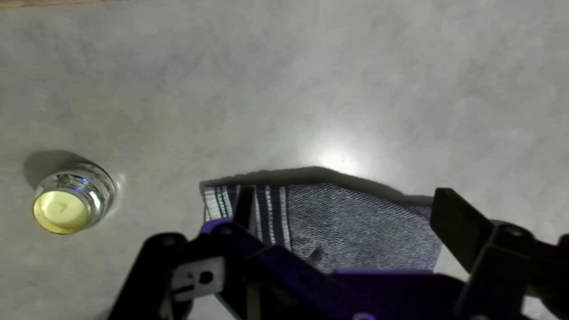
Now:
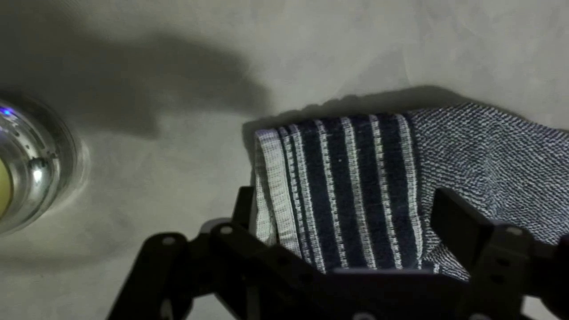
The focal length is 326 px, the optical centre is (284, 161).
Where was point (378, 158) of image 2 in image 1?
[269, 210]
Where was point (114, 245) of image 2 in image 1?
[131, 234]
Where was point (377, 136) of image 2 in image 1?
[268, 198]
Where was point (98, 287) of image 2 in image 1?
[123, 254]
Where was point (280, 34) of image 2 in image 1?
[221, 139]
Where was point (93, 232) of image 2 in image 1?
[122, 228]
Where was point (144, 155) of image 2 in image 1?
[148, 194]
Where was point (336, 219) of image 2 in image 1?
hidden
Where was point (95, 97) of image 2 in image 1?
[126, 167]
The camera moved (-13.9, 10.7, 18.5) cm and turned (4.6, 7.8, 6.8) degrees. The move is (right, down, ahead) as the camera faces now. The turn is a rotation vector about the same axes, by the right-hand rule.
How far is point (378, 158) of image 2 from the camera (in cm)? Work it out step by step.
Same point in image 1: (269, 210)
Lens distortion: small
With the camera's turn undone = (269, 210) rotated by (-4.6, -7.8, -6.8) degrees = (231, 242)
Parallax in x = 231 − 378 = -147 px
Pixels from centre = 231 − 284 = -53 px
Depth = (focal length × move right − pixels from centre × move ahead) / parallax = (326 × (-13.9) − (-53) × 18.5) / (-147) = (-4531.4 − (-980.5)) / (-147) = -3550.9 / (-147) = 24.2 cm
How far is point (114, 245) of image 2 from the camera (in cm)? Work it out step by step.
Same point in image 1: (131, 234)
Lens distortion: small
With the camera's turn undone = (131, 234) rotated by (-4.6, -7.8, -6.8) degrees = (81, 291)
Parallax in y = 291 − 245 = 46 px
Pixels from centre = 291 − 161 = 130 px
Depth = (focal length × move down − pixels from centre × move ahead) / parallax = (326 × 10.7 − 130 × 18.5) / 46 = (3488.2 − 2405) / 46 = 1083.2 / 46 = 23.5 cm
